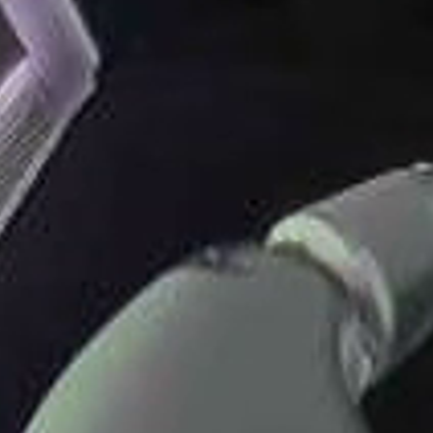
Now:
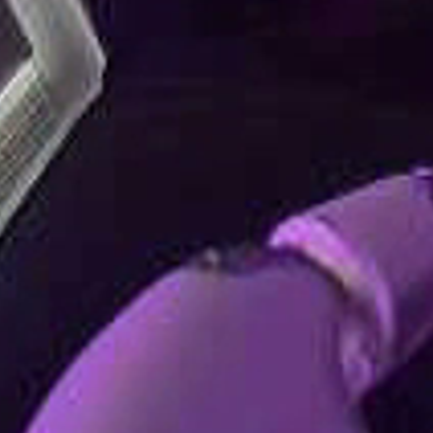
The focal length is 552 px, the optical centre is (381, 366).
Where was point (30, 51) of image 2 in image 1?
[24, 51]
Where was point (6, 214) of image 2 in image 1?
[4, 217]
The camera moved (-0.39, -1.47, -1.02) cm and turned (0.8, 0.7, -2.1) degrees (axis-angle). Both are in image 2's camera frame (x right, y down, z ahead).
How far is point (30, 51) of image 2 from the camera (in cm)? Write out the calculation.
Same point in image 1: (24, 51)
Lens distortion: too large to triangulate
Estimated depth ≈ 140.7 cm
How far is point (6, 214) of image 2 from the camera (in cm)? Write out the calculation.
Same point in image 1: (4, 217)
Lens distortion: too large to triangulate
Estimated depth ≈ 140.2 cm
